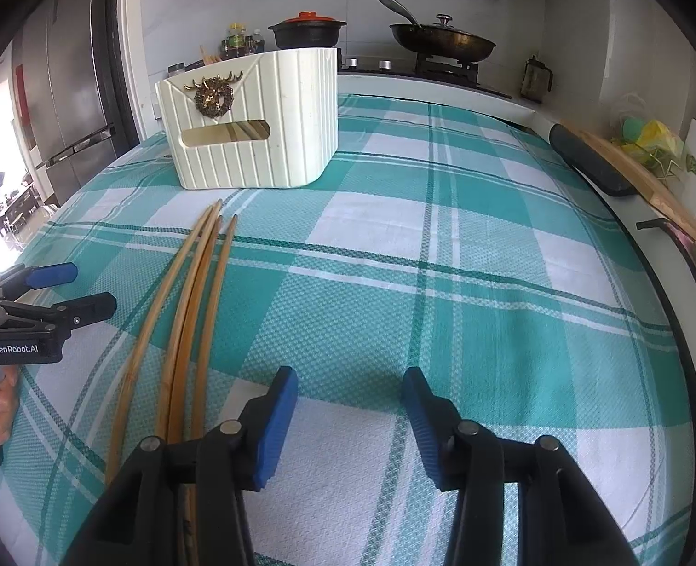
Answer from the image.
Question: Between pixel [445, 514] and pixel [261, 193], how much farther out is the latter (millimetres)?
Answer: 155

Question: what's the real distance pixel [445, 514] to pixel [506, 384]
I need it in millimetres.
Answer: 68

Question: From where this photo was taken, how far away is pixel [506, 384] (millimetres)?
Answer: 115

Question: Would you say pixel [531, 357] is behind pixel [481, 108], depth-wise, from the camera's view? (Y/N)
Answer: N

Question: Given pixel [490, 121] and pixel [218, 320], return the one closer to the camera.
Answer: pixel [218, 320]

